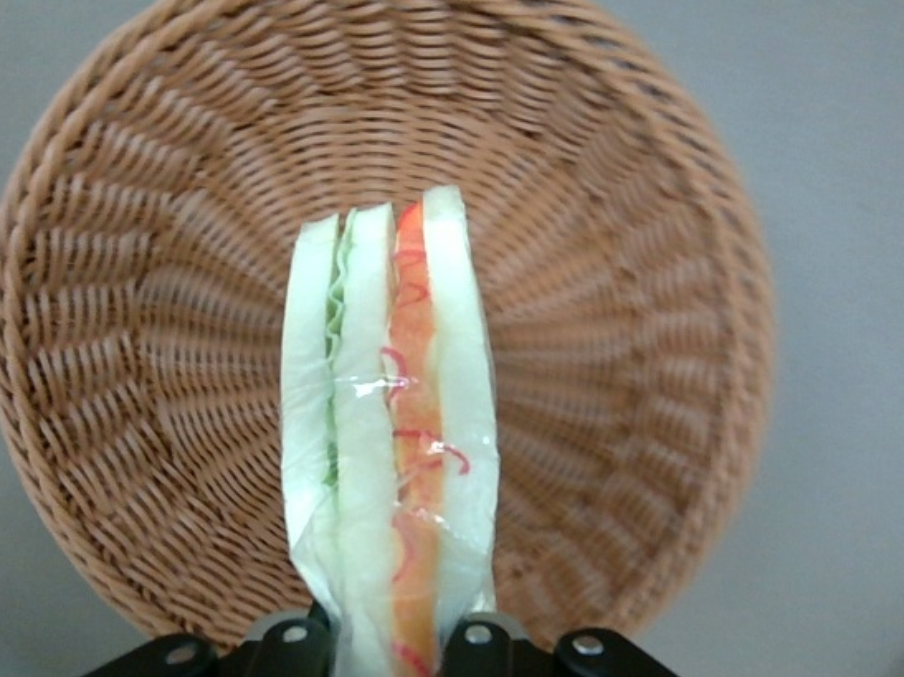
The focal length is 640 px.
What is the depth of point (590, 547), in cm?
27.6
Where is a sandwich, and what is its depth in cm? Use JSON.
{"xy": [389, 469], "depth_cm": 14.6}
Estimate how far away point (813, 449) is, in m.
0.296
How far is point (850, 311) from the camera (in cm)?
28.2
